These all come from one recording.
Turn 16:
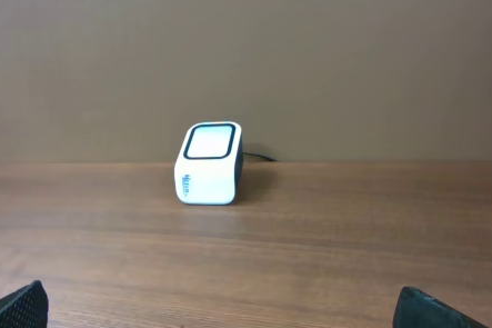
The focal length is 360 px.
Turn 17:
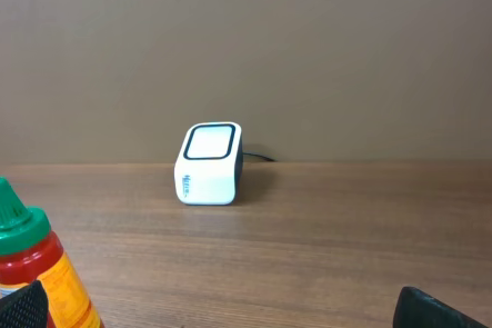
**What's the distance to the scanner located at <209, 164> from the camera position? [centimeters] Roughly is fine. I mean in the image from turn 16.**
51

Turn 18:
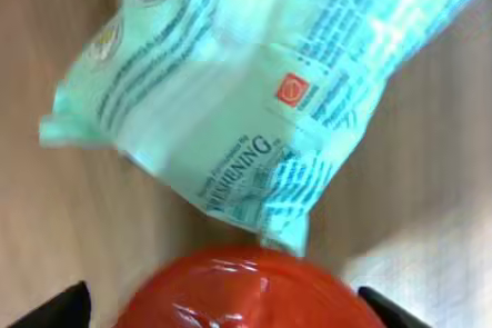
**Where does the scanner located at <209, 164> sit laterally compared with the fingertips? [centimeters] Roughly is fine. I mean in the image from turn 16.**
left 2

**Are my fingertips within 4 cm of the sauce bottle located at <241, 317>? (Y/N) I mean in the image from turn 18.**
Y

